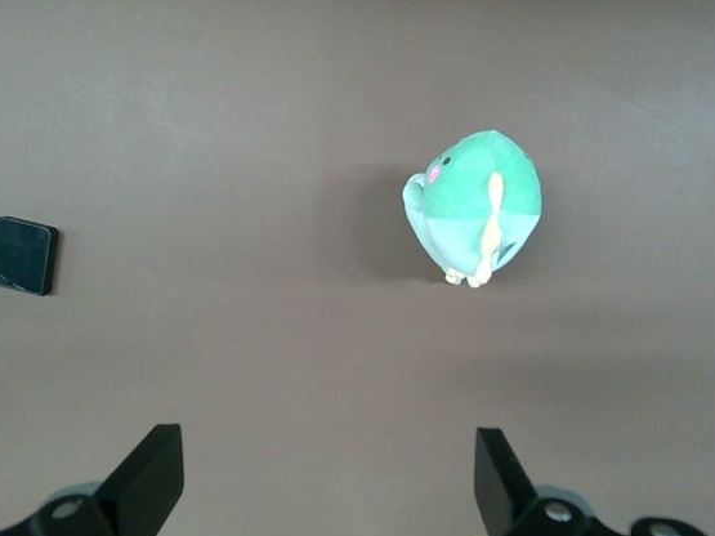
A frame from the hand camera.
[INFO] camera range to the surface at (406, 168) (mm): 581
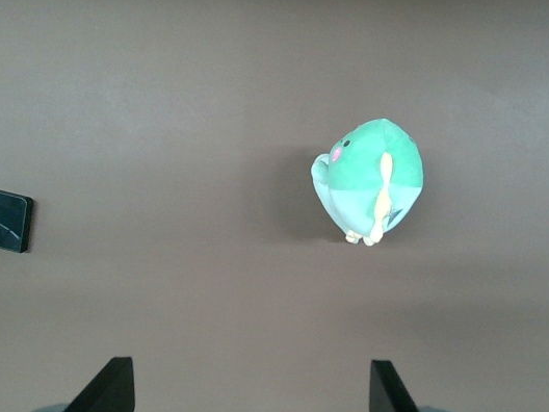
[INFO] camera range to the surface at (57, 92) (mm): 593
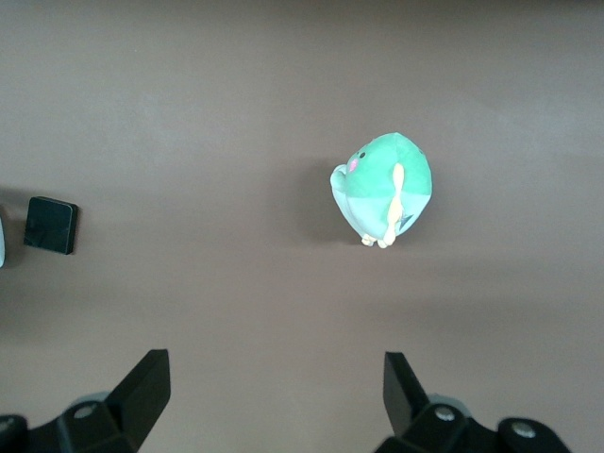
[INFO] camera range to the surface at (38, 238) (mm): 592
